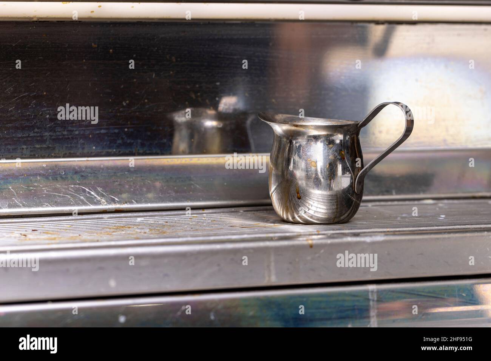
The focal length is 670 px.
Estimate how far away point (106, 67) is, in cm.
45.1
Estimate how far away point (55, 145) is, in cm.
45.0
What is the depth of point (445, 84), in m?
0.49
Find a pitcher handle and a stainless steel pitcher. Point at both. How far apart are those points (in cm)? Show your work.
Pitcher handle: pixel (389, 148), depth ~ 37.8 cm
Stainless steel pitcher: pixel (320, 165), depth ~ 38.0 cm
Offset in the image plane ~ 4.0 cm
Depth offset = 38.0 - 37.8 = 0.2 cm
Distance = sqrt(offset in the image plane**2 + depth offset**2) = sqrt(4.0**2 + 0.2**2) = 4.0 cm
